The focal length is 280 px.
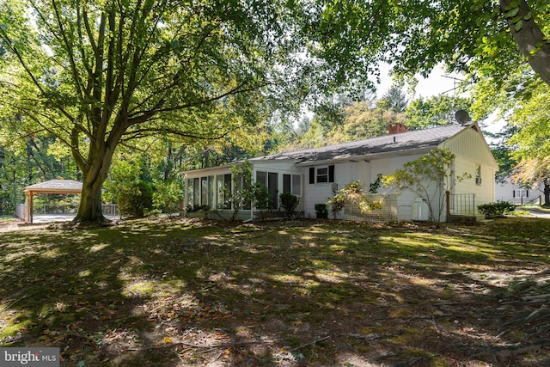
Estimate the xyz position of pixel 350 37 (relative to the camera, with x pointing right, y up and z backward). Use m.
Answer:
(2.31, 4.48, -8.70)

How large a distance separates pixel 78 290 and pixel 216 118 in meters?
12.8

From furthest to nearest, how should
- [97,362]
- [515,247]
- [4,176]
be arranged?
[4,176] → [515,247] → [97,362]

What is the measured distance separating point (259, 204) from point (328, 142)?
24.0 metres

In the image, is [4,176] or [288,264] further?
[4,176]

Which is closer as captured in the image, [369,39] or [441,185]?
[369,39]

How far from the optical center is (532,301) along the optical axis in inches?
114

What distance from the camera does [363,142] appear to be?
17750 mm

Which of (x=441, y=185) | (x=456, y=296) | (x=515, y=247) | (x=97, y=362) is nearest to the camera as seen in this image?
(x=97, y=362)

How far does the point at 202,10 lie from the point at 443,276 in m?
10.7

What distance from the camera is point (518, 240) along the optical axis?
773cm

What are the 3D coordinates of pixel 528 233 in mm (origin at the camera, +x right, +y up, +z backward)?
(7990, -1568, -8922)

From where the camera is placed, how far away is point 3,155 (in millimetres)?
30922

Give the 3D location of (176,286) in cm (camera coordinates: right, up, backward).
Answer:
(-146, -153, -422)

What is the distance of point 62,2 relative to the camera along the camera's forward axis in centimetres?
947

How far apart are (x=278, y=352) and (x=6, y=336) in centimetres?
272

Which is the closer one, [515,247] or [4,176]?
[515,247]

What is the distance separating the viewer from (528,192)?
37.5 m

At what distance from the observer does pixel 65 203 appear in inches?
1133

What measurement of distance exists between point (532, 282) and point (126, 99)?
12405mm

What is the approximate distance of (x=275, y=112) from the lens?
16.1 meters

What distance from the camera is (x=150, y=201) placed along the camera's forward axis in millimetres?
19688

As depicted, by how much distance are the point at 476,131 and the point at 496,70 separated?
8067mm
